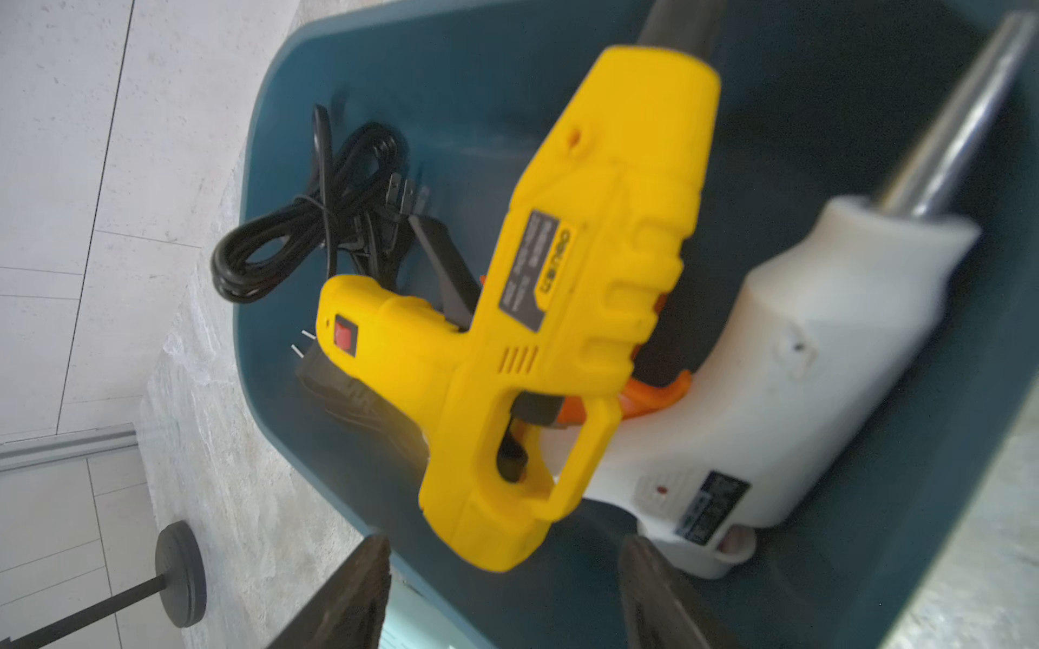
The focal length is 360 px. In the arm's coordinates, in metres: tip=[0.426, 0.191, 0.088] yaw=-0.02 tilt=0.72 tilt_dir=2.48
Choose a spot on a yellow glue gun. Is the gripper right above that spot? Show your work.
Yellow glue gun: at (561, 337)
Where the gripper would land: (505, 551)
Offset right in the image ≈ 0.021 m
Offset up in the image ≈ 0.053 m
Image right, in the arm's axes = (cos(yaw), sin(yaw)) = (cos(-0.02), sin(-0.02)) = (1.000, -0.020)
Image up, in the arm's axes = (-sin(yaw), cos(yaw)) = (0.020, 1.000)
Move = offset right × image right + offset up × image up = 0.021 × (1.000, -0.020) + 0.053 × (0.020, 1.000) = (0.022, 0.053) m
Target = tip + move = (0.426, 0.191) + (0.022, 0.053) = (0.448, 0.244) m
Length of the move = √(0.022² + 0.053²) = 0.057 m
Lined up (within 0.02 m)? 0.057 ≥ 0.02, so no
